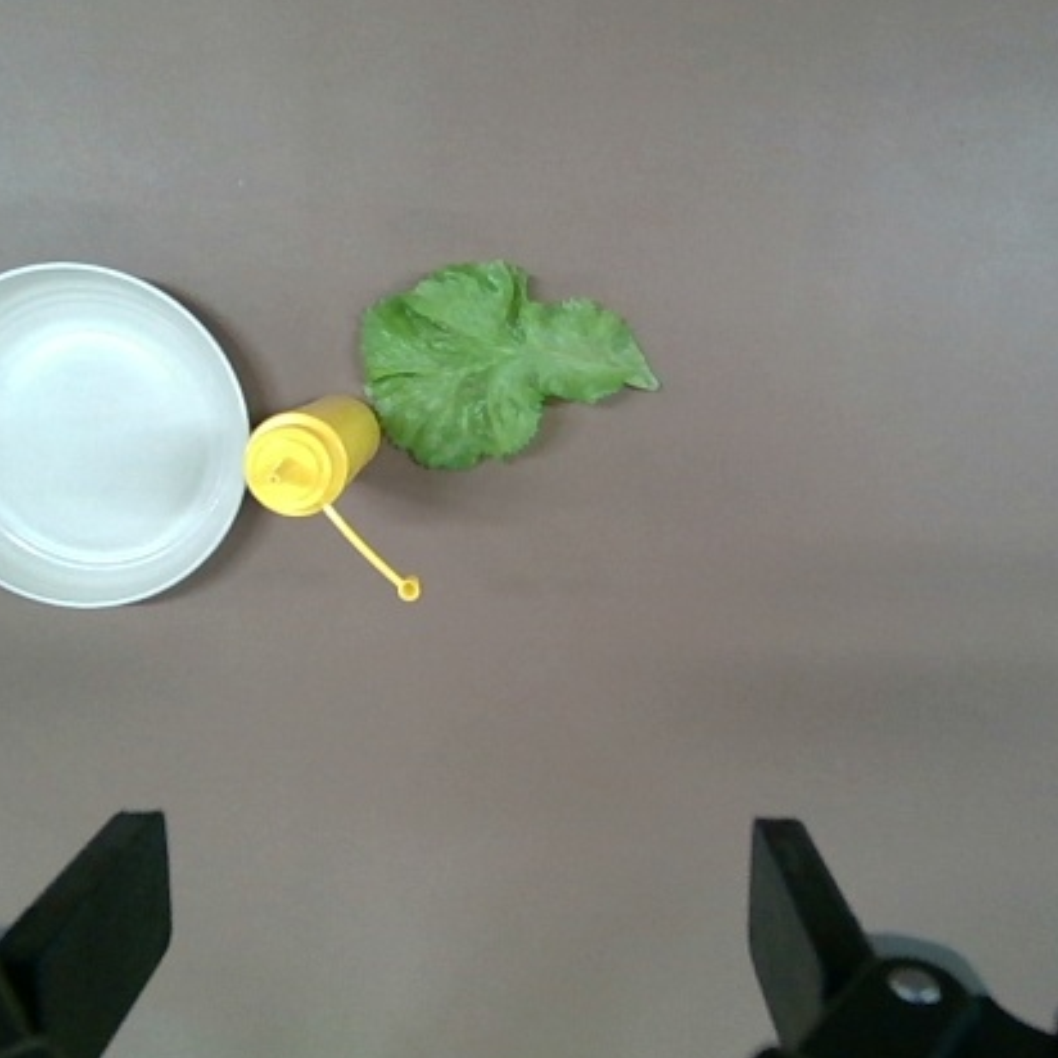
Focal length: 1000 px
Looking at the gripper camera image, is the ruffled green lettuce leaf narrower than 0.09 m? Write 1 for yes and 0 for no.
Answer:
0
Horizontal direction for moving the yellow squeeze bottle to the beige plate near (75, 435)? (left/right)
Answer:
Left
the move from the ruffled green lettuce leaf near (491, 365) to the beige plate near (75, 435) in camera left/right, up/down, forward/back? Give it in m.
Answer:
Left 0.247 m / down 0.039 m / forward 0.010 m
